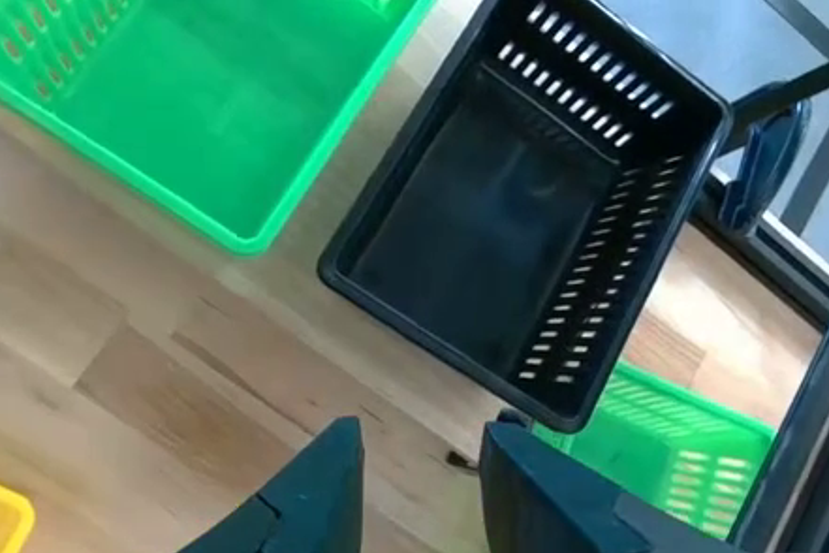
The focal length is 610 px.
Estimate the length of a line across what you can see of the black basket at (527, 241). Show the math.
True span ≈ 11.4 cm
Opposite edges: (412, 113), (659, 269)
Span in pixels = sqrt((659 - 412)^2 + (269 - 113)^2) = 292 px
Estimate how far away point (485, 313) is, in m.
0.280
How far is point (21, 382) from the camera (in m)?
0.275
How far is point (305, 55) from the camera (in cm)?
27.7
